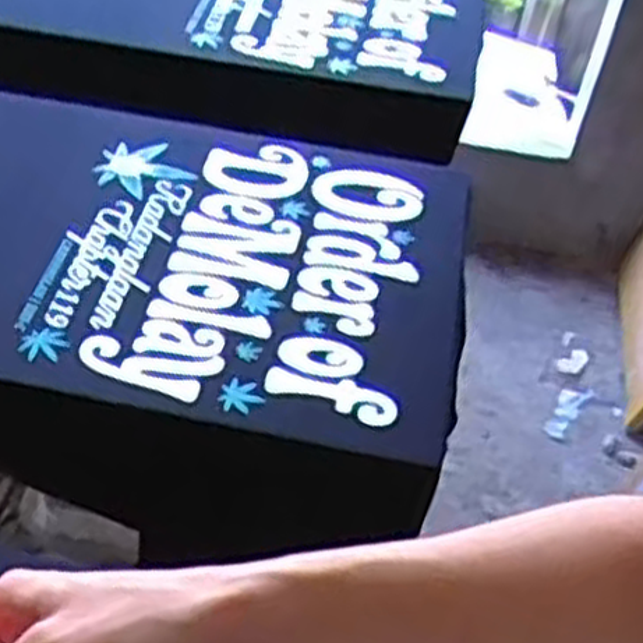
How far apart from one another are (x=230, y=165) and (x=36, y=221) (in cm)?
19.8

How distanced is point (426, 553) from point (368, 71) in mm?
887

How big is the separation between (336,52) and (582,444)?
116.2cm

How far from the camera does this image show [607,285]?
241.9 cm

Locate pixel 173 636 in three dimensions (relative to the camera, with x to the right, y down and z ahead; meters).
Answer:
(-0.054, 0.114, 0.365)

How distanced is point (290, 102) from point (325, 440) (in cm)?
57.4

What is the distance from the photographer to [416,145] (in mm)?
1350

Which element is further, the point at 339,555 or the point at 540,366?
the point at 540,366

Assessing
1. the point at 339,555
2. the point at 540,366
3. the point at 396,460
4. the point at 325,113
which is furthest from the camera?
the point at 540,366

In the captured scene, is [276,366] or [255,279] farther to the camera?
[255,279]

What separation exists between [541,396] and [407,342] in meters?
1.395

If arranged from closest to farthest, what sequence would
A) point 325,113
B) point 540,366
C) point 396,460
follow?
point 396,460
point 325,113
point 540,366

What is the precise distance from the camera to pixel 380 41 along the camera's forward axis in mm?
1236

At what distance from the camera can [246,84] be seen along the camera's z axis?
121.1 centimetres

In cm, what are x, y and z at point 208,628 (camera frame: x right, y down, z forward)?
(-4.2, 11.3, 37.2)

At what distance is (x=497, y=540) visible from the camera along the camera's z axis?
419 millimetres

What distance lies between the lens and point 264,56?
119.3cm

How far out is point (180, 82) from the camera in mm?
1241

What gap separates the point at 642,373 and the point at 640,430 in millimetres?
120

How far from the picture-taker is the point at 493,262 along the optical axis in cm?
243.6

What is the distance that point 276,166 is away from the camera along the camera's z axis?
1010 millimetres

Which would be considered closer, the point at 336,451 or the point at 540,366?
the point at 336,451

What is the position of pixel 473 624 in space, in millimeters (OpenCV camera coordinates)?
(59, 118, 404)
